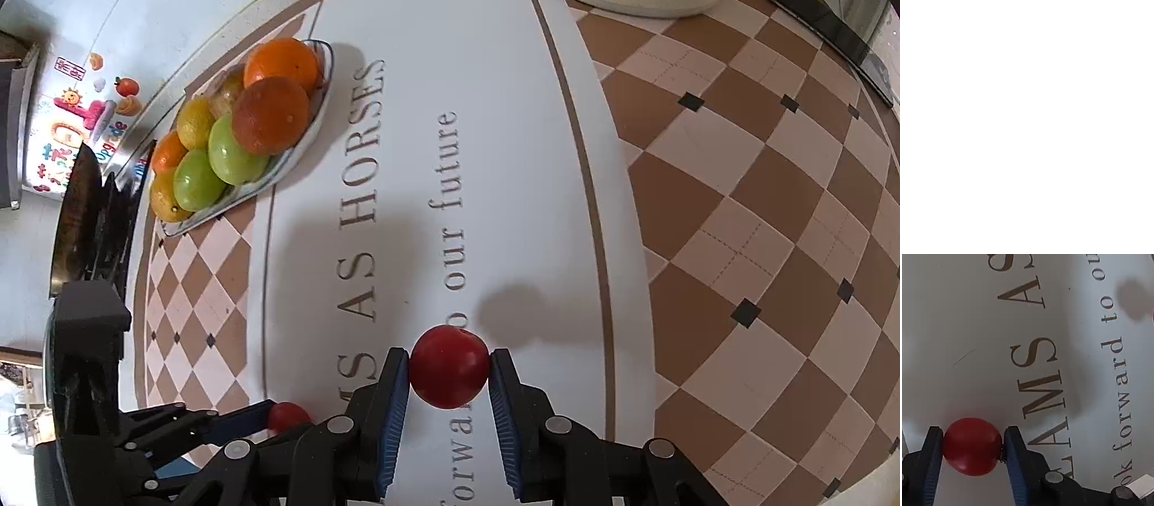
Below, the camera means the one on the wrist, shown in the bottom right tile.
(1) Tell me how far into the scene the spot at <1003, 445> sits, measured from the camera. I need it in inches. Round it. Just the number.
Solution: 5
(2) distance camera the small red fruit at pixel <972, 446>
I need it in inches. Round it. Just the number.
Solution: 4
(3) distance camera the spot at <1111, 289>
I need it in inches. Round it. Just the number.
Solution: 6
